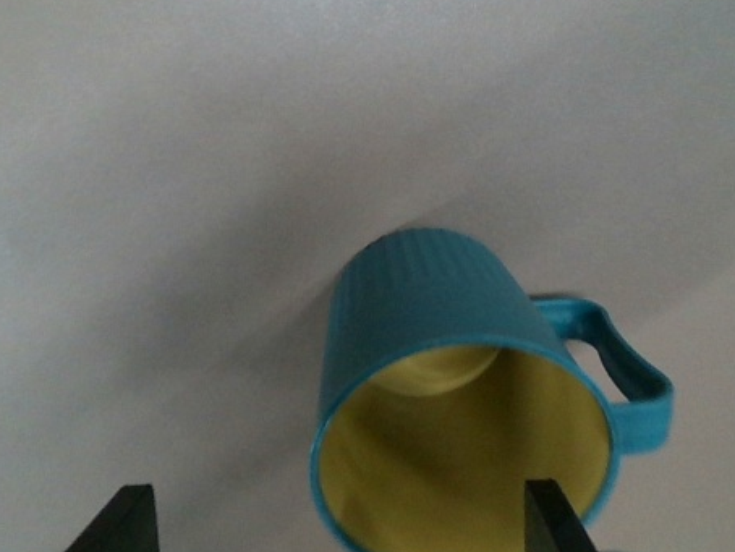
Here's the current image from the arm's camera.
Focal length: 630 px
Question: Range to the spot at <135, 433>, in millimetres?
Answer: about 270 millimetres

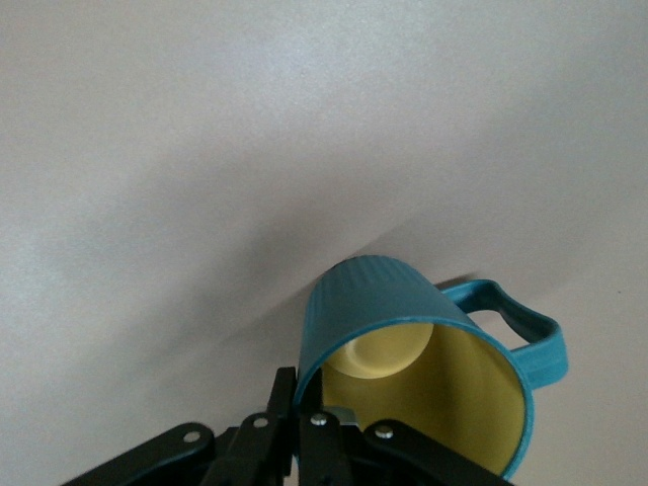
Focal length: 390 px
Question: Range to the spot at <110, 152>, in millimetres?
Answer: about 193 millimetres

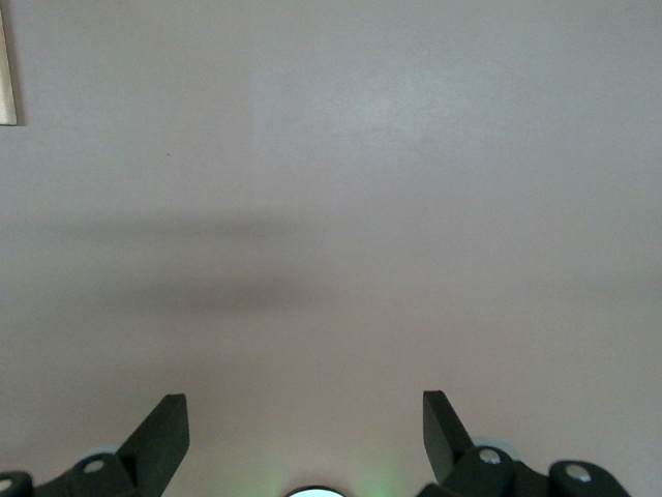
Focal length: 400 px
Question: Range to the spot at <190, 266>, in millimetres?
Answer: about 553 millimetres

